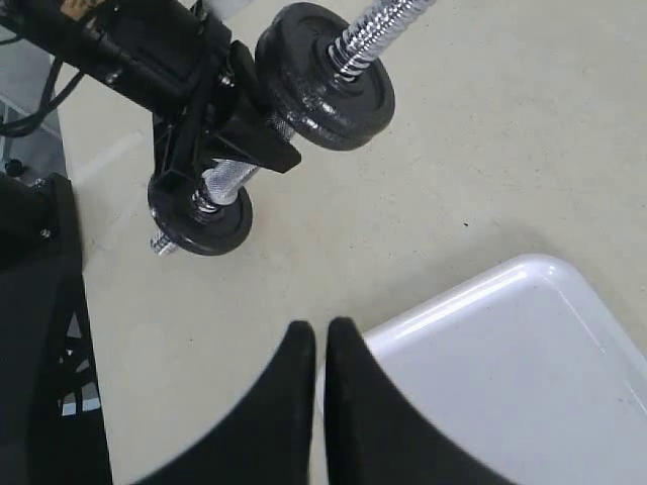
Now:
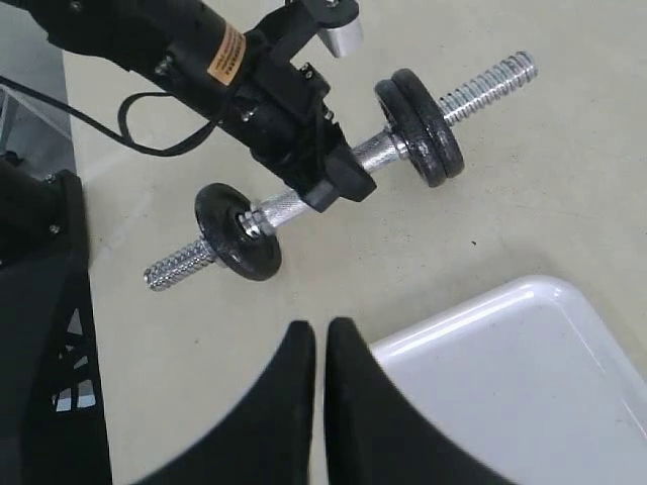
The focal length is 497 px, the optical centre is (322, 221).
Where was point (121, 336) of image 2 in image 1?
[117, 337]
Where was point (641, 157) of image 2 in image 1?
[636, 126]
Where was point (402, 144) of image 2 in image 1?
moved
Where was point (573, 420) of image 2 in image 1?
[572, 402]
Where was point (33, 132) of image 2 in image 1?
[35, 139]
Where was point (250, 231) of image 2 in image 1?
moved
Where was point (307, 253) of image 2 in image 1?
[298, 244]
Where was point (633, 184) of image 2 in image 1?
[628, 155]
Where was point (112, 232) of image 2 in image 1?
[105, 234]
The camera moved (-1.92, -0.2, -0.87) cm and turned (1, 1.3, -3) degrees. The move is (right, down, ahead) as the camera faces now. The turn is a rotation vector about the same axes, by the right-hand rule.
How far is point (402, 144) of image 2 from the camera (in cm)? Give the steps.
Match in image 1: it moved, so can't triangulate
Estimated depth ≈ 32.2 cm
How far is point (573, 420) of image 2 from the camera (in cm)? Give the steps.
Match in image 1: (572, 402)
Lens distortion: small
Corrected for the turn = (572, 402) rotated by (-1, -1.3, 3) degrees = (550, 422)
Shift in x = 550 − 573 = -23 px
Pixels from centre = 550 − 322 = 228 px
Depth = (focal length × move right − pixels from centre × move ahead) ÷ shift = (497 × (-1.92) − 228 × (-0.87)) ÷ (-23) = (-954.24 − (-198.36)) ÷ (-23) = -755.88 ÷ (-23) = 32.9 cm
